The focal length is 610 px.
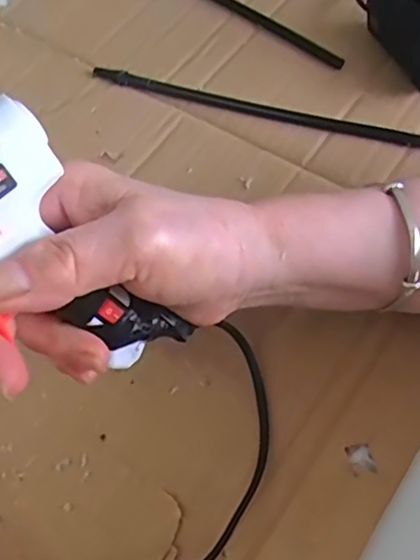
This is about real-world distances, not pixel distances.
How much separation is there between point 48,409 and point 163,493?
0.071 m

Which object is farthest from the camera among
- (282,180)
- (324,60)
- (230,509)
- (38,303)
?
(324,60)

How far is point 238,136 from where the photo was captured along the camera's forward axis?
380 mm

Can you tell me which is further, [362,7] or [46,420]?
[362,7]

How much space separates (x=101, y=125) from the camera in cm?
39.2

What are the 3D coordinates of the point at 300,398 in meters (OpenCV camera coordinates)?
(0.043, 0.056, 0.286)

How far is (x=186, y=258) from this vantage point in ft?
0.692

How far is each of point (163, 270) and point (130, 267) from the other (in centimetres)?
1.2

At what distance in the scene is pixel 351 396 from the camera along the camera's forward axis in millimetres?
285

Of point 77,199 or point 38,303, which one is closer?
point 38,303

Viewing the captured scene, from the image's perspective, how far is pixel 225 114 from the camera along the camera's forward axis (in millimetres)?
388

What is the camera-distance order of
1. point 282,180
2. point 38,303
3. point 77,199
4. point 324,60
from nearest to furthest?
1. point 38,303
2. point 77,199
3. point 282,180
4. point 324,60

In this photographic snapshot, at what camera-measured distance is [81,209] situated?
22.1 centimetres

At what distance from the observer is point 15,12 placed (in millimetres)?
462

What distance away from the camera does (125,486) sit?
0.276 m

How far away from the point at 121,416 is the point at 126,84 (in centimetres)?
22.7

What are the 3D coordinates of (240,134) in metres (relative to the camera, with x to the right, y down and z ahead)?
(0.019, -0.090, 0.381)

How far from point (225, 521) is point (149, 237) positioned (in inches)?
5.38

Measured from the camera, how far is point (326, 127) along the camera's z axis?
0.370 metres

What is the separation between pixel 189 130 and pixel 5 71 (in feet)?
0.476

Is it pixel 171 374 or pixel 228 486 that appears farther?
pixel 171 374

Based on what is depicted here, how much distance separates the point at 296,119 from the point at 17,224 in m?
0.221

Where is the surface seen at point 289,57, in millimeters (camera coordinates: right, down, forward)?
(53, -150, 413)
